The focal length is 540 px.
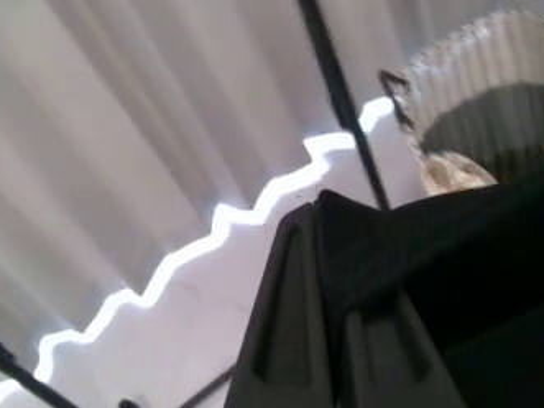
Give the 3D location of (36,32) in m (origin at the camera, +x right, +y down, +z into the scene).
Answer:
(-0.501, -0.365, 1.155)

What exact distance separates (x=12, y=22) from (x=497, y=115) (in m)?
1.047

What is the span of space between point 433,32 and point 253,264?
0.938 meters

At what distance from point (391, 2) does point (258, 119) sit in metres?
0.534

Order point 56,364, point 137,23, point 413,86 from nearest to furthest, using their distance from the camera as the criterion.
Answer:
point 413,86
point 137,23
point 56,364

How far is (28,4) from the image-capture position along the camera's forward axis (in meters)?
1.127

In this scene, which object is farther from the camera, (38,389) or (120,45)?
(120,45)

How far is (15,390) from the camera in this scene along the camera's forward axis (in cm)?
141.3

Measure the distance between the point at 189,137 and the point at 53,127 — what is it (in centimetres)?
34.3

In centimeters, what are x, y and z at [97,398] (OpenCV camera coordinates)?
(-43.6, 49.1, 131.0)

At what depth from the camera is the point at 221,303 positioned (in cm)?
139.3

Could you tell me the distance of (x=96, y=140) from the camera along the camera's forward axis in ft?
4.310

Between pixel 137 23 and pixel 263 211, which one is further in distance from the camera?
pixel 263 211

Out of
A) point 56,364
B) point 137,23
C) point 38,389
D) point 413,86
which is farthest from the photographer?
point 56,364

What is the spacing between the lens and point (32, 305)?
1.406 m

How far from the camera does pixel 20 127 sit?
3.985 feet

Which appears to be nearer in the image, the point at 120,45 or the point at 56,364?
the point at 120,45

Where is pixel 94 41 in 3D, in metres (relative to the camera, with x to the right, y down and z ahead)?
(-0.399, -0.363, 1.222)

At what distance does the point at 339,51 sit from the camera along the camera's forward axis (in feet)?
5.105

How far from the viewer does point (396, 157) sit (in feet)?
5.096

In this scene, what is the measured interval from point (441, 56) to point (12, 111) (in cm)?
92.3

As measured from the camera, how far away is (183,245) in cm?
155.6

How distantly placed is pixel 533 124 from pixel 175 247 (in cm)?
97.9
